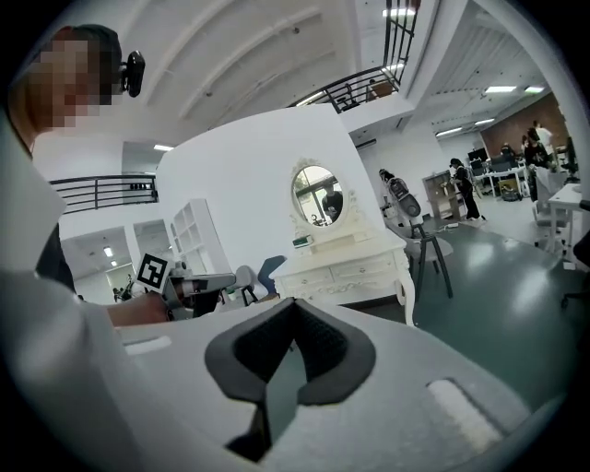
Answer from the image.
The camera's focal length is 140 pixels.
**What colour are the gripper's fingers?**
The gripper's fingers are black.

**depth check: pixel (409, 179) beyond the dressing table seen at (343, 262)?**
yes

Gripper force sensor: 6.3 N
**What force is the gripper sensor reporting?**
The gripper force sensor reports 6.3 N.

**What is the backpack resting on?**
A chair.

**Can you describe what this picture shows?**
A fisheye view past a dark gripper shows a large indoor workspace with ornate furniture, a person with a blurred face on the left, and other people and desks in the background on the right.

